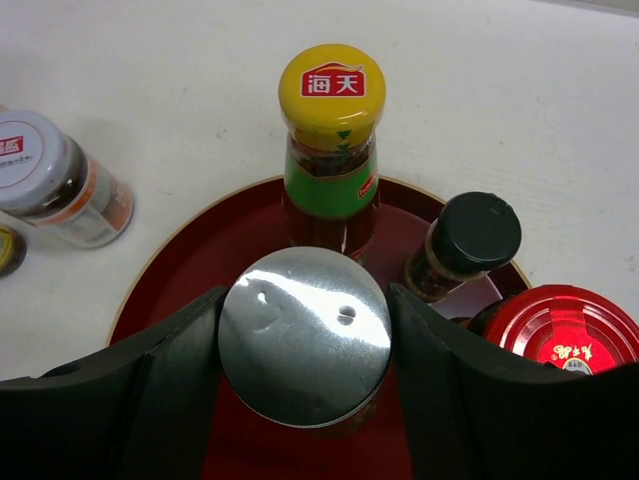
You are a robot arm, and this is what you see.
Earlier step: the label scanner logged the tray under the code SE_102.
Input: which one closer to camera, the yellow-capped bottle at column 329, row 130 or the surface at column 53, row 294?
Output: The yellow-capped bottle at column 329, row 130
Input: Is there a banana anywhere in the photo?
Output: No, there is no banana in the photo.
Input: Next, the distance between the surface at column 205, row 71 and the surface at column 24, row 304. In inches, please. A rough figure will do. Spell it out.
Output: Ten inches
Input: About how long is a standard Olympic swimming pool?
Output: 50 metres
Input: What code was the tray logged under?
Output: SE_102
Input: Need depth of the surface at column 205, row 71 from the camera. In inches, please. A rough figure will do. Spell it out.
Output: Fourteen inches
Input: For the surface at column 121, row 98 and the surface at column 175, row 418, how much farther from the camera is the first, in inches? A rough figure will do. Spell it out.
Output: Ten inches
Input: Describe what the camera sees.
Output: Several jars and bottles with lids of different colours are seen from above on a pale surface, some of them on or around a round dark red tray. The black fingers of a gripper reach in from the bottom, on either side of a container with a shiny silver lid.
